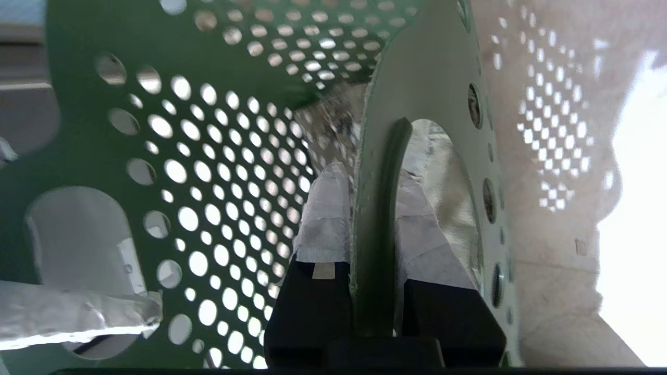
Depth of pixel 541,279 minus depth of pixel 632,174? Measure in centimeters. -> Approximately 9.4 cm.
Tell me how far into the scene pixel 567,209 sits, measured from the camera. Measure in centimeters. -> Approximately 39.1 cm.
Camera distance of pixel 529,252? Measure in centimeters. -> Approximately 43.6 cm.
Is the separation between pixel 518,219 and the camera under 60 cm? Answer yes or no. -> Yes.
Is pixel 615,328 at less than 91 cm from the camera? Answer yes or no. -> Yes.
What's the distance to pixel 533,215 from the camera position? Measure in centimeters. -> Approximately 41.5 cm.
